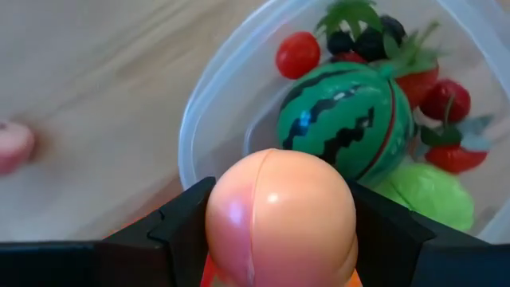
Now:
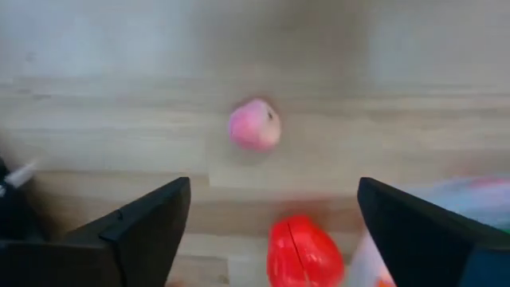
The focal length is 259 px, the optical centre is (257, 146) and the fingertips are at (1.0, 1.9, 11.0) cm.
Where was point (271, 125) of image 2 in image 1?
[2, 134]
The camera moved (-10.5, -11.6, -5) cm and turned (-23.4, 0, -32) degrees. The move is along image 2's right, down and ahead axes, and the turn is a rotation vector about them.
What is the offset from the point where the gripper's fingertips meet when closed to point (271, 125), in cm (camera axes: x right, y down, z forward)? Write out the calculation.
In image 1: (2, 134)
Lens distortion: small
With the camera's turn undone = (2, 134) rotated by (23.4, 0, 32) degrees = (28, -154)
Parallax in y = -154 - 125 = -279 px
Pixels from centre = -154 - 146 = -300 px
Depth = (focal length * move down - pixels from centre * move ahead) / parallax = (259 * (-11.6) - (-300) * (-5)) / (-279) = (-3004.4 - 1500) / (-279) = -4504.4 / (-279) = 16.1 cm
Right of the camera = (x - centre x) * depth / focal length = (271 - 257) * 16.1 / 259 = 0.9 cm
Down from the camera = (y - centre y) * depth / focal length = (125 - 146) * 16.1 / 259 = -1.3 cm
Offset = (right, down, depth) - fingertips = (0.9, -1.3, 16.1) - (1.0, 1.9, 11.0) = (-0.1, -3.2, 5.1) cm
Between the fingers? no
